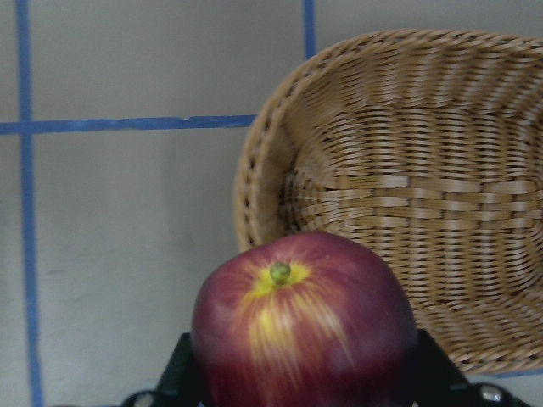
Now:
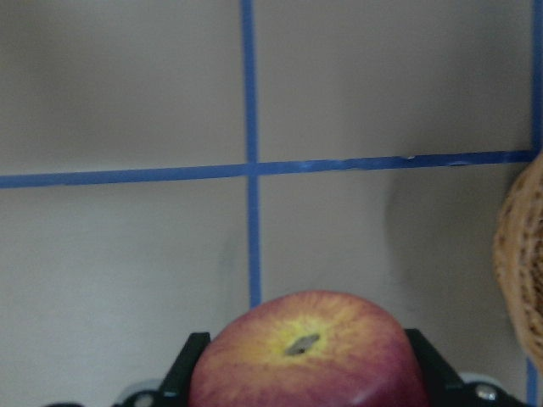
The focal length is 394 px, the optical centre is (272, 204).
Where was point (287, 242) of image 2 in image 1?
[62, 200]
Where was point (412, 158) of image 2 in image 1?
[188, 119]
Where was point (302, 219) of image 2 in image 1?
[78, 177]
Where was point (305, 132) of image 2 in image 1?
[80, 92]
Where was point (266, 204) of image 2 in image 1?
[41, 162]
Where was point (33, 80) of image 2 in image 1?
out of view
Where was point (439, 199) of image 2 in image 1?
[217, 159]
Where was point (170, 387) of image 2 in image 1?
on the gripper
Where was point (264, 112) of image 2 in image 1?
[37, 71]
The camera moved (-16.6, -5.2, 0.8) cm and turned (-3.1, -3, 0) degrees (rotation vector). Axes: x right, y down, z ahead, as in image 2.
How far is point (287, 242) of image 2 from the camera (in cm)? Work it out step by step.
Same point in image 1: (62, 200)
Lens distortion: small
Without the rotation = (62, 200) rotated by (3.1, 3, 0) degrees = (87, 179)
Parallax in x = 87 - 287 = -200 px
Pixels from centre = 87 - 272 = -185 px
Depth = (focal length * move right - pixels from centre * move ahead) / parallax = (394 * (-16.6) - (-185) * 0.8) / (-200) = (-6540.4 - (-148)) / (-200) = -6392.4 / (-200) = 32.0 cm
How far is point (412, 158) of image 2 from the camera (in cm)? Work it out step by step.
Same point in image 1: (188, 119)
Lens distortion: small
Without the rotation = (188, 119) rotated by (3.1, 3, 0) degrees = (208, 97)
Parallax in x = 208 - 412 = -204 px
Pixels from centre = 208 - 272 = -64 px
Depth = (focal length * move right - pixels from centre * move ahead) / parallax = (394 * (-16.6) - (-64) * 0.8) / (-204) = (-6540.4 - (-51.2)) / (-204) = -6489.2 / (-204) = 31.8 cm
